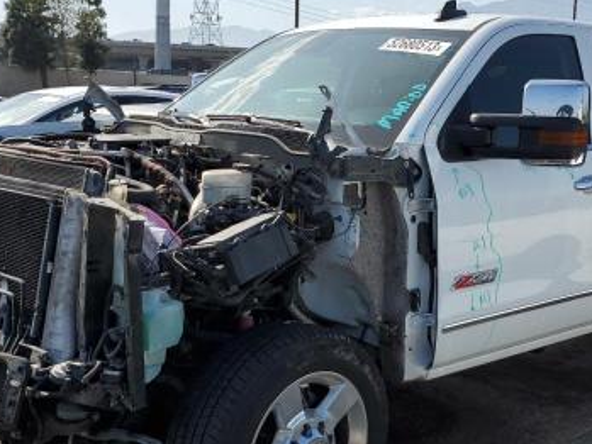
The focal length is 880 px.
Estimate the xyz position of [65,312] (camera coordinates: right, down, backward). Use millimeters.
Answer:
(-765, 305, -2993)

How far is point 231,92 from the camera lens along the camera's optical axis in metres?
4.70

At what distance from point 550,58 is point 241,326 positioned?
2.06 m

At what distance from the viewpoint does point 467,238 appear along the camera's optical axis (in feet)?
11.9

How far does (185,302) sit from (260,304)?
0.35 meters

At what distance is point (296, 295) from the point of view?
11.7ft

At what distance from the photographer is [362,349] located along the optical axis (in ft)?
11.1

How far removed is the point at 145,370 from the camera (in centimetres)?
293

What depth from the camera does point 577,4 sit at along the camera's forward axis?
6340 centimetres

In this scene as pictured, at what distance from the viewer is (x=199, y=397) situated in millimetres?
2981

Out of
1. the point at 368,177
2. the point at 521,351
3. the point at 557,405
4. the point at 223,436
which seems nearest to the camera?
the point at 223,436

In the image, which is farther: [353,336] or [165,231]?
[353,336]

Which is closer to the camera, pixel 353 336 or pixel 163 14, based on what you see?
pixel 353 336

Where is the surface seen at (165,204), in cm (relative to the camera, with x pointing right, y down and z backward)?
(-51, -7, -351)

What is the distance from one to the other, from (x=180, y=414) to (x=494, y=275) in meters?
1.54

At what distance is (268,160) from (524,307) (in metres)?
1.40

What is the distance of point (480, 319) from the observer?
3.77m

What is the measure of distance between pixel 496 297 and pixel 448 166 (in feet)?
2.14

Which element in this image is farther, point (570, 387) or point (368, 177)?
point (570, 387)

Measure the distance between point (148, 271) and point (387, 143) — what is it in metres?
1.17

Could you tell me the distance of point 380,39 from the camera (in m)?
4.33

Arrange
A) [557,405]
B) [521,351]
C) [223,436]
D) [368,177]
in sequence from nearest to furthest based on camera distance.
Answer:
1. [223,436]
2. [368,177]
3. [521,351]
4. [557,405]

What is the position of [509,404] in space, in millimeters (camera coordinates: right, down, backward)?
(1237, 1055, -4935)
